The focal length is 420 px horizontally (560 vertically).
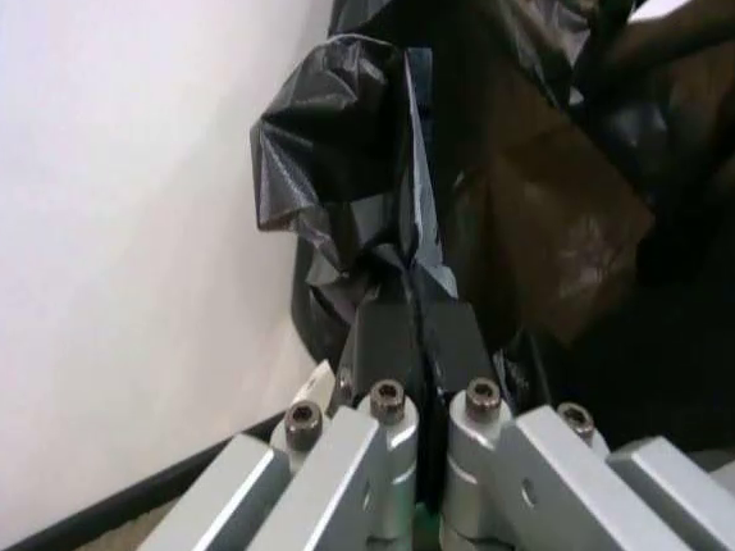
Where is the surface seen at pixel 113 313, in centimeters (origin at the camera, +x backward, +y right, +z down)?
(-42.3, -25.9, 2.9)

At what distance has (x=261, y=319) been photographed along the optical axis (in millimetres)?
525

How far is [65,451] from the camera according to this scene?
0.471 meters

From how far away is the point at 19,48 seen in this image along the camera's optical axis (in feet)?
0.973

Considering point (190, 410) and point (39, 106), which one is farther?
point (190, 410)

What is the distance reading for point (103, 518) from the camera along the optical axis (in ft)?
1.783

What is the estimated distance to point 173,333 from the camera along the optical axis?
1.545 ft

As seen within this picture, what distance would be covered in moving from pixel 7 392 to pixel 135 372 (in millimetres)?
111

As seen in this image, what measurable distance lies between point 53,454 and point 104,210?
0.246 meters

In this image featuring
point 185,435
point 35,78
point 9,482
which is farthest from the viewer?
point 185,435

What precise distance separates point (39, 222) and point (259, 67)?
213 mm

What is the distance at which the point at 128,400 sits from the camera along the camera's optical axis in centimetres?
48.2

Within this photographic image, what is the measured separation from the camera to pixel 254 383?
574mm

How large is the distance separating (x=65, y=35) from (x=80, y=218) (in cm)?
11.6

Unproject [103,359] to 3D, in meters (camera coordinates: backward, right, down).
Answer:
(-0.441, -0.282, 0.068)

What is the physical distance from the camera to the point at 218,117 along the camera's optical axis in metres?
0.386

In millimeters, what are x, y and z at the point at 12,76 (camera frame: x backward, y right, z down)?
(-302, -256, -108)

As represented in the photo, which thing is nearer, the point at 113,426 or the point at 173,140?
the point at 173,140

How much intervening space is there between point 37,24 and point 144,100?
0.074 metres

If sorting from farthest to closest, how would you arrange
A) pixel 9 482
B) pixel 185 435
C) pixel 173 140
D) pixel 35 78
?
pixel 185 435, pixel 9 482, pixel 173 140, pixel 35 78

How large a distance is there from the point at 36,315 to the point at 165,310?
0.365 ft

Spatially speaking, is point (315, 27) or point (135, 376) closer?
point (315, 27)

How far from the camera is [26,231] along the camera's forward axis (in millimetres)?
350
